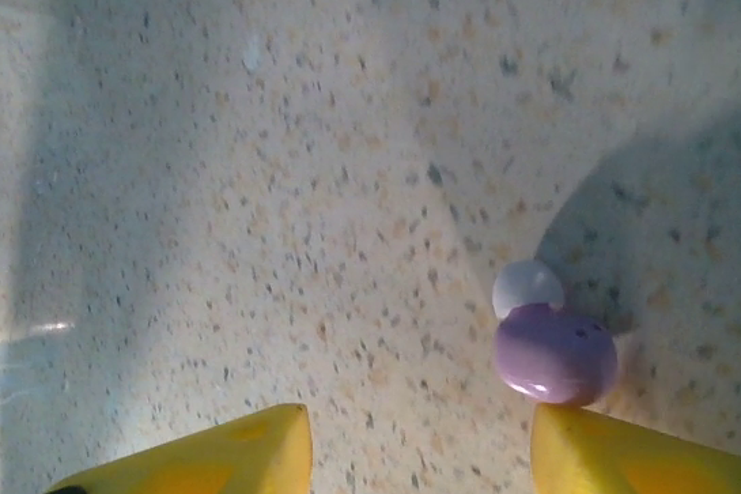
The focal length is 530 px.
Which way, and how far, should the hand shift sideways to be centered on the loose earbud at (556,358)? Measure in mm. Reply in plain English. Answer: The lateral move that lines the hand up with the loose earbud at (556,358) is 22 mm to the right.
